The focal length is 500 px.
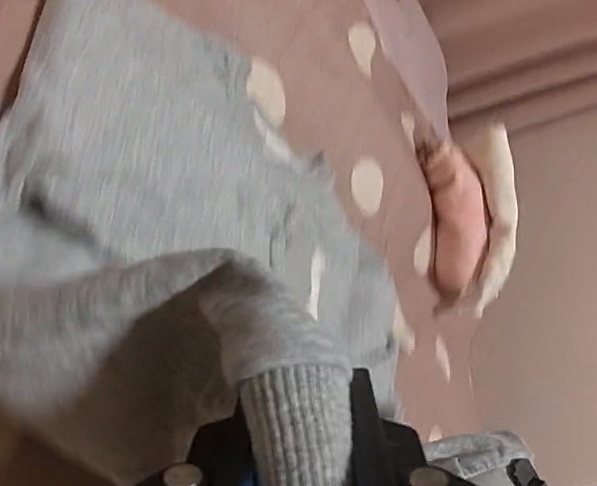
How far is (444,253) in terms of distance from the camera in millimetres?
746

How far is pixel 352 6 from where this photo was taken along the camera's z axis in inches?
20.87

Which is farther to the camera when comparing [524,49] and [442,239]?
[524,49]

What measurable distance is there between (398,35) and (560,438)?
105.1 centimetres

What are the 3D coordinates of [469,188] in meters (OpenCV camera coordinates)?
(0.248, -0.081, 0.691)

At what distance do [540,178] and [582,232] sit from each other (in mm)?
218

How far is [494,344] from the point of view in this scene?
1.26 m

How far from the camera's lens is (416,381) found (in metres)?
0.66

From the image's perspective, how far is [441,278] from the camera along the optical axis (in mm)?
771

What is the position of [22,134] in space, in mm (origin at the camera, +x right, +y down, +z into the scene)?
(-139, -56, 219)

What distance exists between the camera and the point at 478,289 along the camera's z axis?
730 mm

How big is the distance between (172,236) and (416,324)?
1.632 ft

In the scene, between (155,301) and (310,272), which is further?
(310,272)

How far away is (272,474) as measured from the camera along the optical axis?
0.09 m

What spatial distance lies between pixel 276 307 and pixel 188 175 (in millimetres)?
232

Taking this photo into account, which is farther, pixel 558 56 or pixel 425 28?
pixel 558 56

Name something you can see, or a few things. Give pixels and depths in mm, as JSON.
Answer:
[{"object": "grey sweater", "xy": [123, 182], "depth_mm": 269}]

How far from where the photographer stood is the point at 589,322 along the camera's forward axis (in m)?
1.15
